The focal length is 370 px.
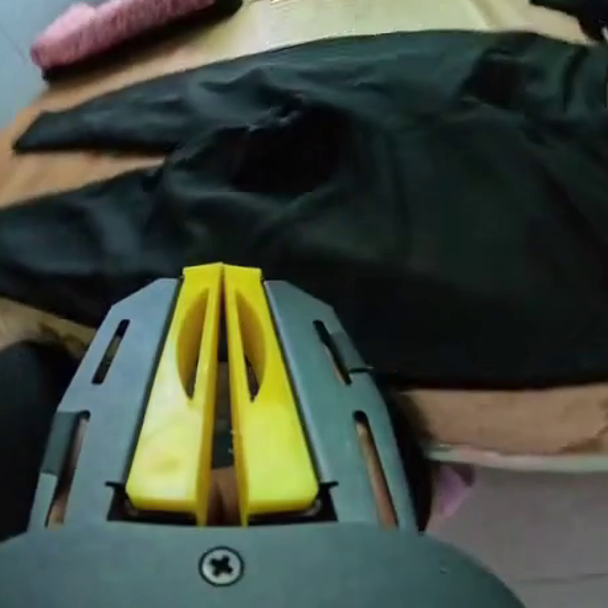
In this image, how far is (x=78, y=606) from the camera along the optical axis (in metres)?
0.035

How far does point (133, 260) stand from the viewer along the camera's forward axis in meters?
0.323

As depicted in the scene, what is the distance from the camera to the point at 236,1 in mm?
625

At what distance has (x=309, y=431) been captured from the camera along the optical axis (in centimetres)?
7.2

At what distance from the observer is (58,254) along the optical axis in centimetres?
35.7

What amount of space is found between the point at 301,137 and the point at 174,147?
162mm

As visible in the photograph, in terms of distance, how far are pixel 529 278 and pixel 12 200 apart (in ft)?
2.248

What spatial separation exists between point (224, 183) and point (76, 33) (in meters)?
0.748

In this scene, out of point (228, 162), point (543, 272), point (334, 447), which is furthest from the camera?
point (228, 162)

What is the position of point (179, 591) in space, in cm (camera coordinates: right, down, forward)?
(-1.5, 4.0, 4.0)

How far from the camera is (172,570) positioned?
0.042m

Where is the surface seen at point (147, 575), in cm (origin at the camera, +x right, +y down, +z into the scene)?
(-2.0, 3.9, 4.1)

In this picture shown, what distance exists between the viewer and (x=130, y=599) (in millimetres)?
38

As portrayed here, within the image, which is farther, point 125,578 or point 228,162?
point 228,162

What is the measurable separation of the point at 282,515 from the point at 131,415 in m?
0.035

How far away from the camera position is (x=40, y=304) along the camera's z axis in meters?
0.338

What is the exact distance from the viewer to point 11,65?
101.8cm

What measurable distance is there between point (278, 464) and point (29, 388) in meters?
0.319

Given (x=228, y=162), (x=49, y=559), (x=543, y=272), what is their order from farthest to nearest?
1. (x=228, y=162)
2. (x=543, y=272)
3. (x=49, y=559)

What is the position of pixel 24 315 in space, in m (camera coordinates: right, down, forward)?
(-0.322, 0.017, 0.347)

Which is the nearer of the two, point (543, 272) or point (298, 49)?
point (543, 272)

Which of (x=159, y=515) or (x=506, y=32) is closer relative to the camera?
(x=159, y=515)

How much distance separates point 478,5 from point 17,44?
174.2 cm
